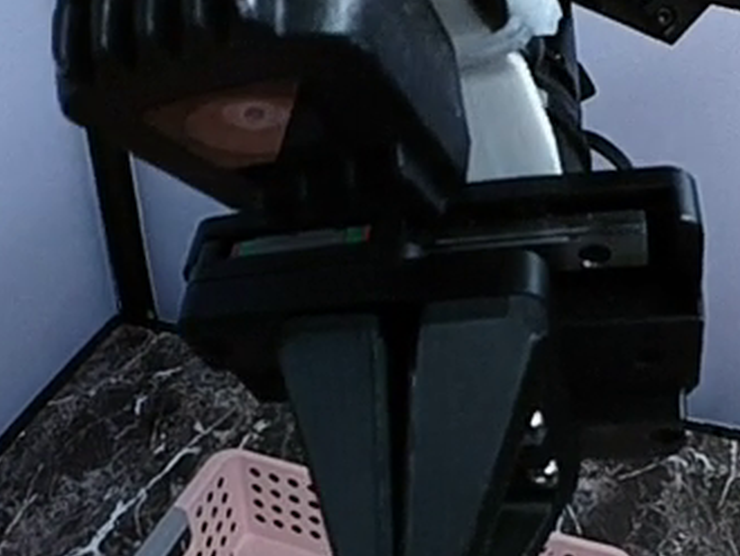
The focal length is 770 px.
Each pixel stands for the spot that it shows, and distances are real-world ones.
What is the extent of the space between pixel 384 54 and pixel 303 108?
0.45 inches

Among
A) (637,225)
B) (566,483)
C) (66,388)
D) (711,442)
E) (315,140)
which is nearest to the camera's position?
(315,140)

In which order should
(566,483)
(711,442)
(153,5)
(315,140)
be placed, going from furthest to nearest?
(711,442)
(566,483)
(315,140)
(153,5)

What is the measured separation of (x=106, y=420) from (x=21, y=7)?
0.393 meters

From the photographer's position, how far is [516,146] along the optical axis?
135mm

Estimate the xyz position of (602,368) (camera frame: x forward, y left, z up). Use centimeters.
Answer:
(14.7, -4.6, -1.7)

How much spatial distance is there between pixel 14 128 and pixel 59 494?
0.335m

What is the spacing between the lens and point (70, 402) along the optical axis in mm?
696

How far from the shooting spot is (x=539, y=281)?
12.4 centimetres

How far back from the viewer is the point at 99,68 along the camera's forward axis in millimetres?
68

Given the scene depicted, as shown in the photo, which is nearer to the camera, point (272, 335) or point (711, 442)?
point (272, 335)

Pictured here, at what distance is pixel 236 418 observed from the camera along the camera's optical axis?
678 millimetres

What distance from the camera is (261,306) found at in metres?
0.139

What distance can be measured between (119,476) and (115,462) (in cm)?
1.7

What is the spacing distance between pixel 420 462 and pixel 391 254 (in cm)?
3.8

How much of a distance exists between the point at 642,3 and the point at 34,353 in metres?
0.696

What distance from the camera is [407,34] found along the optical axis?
0.076 m

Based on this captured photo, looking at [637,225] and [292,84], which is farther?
[637,225]

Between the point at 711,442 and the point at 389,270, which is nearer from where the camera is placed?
the point at 389,270

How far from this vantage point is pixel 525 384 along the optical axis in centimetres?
11.9

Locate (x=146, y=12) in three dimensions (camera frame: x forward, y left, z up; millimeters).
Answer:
(65, 20, 24)

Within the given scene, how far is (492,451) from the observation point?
0.377 feet

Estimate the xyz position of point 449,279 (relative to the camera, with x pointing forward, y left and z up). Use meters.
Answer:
(0.129, -0.013, 0.000)
